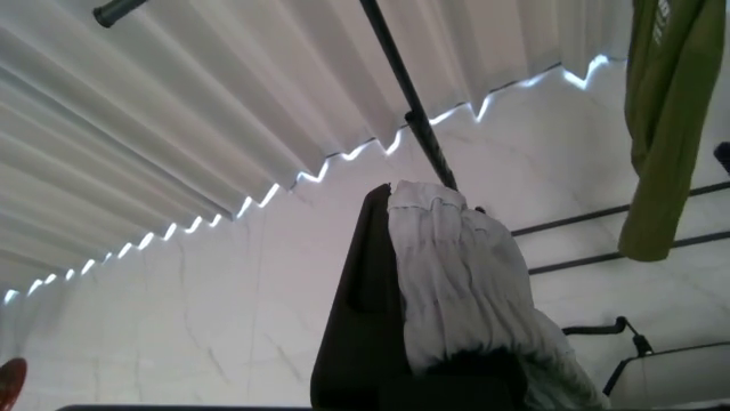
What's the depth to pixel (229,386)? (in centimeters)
Looks like 145.6 cm.
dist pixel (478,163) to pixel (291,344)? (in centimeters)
About 100.1 cm.
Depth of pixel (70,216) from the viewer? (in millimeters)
Close to 1847 mm.
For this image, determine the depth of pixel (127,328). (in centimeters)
187.6 cm, roughly.
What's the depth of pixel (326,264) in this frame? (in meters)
About 1.521 m from the camera.
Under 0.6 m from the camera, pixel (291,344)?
No.
